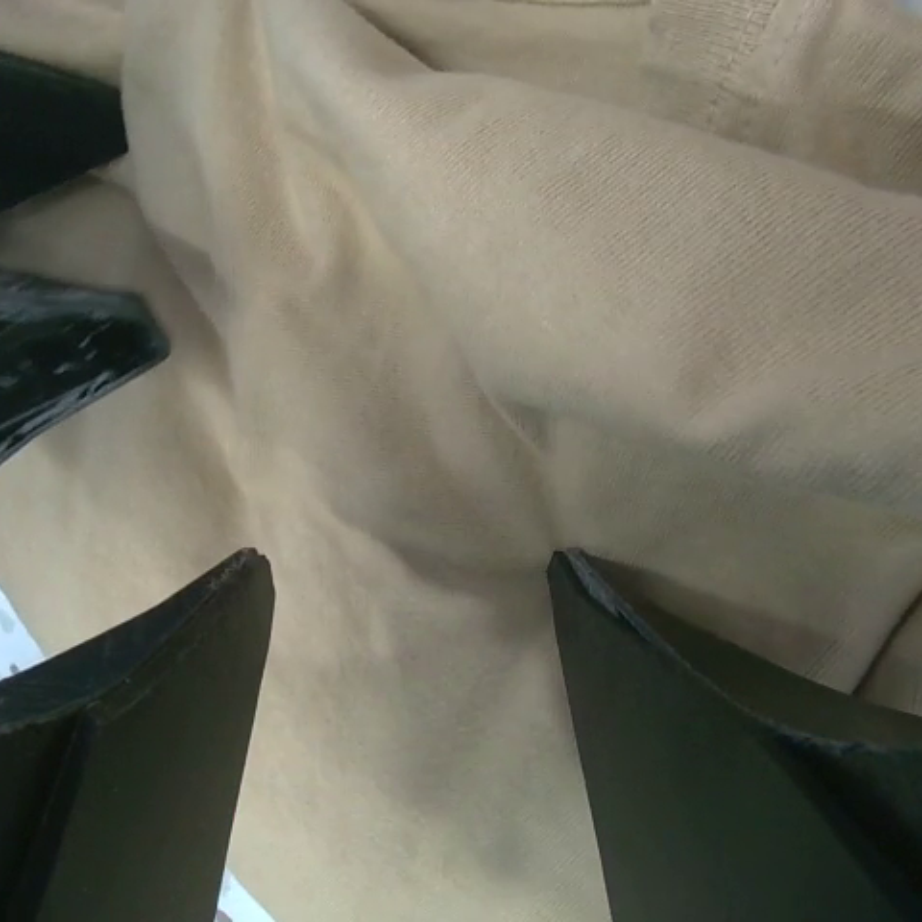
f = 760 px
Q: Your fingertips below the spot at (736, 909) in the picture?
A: No.
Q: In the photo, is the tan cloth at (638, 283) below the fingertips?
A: No.
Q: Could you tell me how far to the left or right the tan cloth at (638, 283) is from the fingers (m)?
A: Something like 0.030 m to the right.
